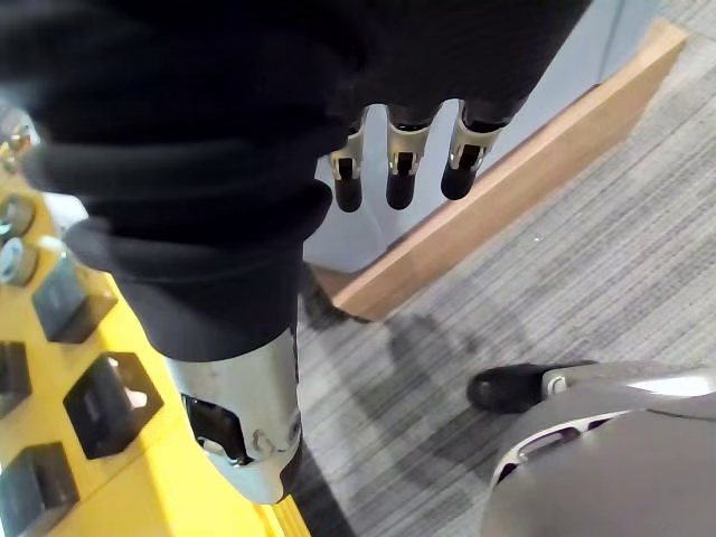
> what depth is the wooden board at pixel column 503, row 190 at
In cm, please. Answer in JSON.
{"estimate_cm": 45}
> From where this photo was taken, how far away is the surface at column 578, row 44 in cm? Answer in JSON.
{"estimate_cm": 31}
> Depth reading at the surface at column 558, row 206 in cm? Answer in JSON.
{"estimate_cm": 55}
